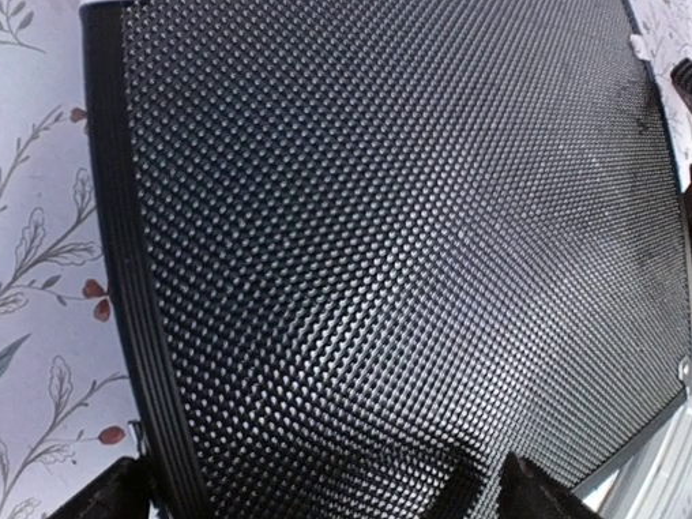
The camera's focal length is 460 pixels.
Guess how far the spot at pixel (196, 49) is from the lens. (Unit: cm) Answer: 7.9 centimetres
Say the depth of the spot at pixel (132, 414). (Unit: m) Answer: 0.122 metres
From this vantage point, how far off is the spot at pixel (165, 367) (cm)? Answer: 7.2 centimetres
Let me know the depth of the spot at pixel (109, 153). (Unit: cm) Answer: 7.1 centimetres
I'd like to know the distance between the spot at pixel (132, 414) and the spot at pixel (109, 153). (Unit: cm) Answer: 8.5 centimetres
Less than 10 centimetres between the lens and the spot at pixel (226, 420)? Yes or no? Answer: Yes
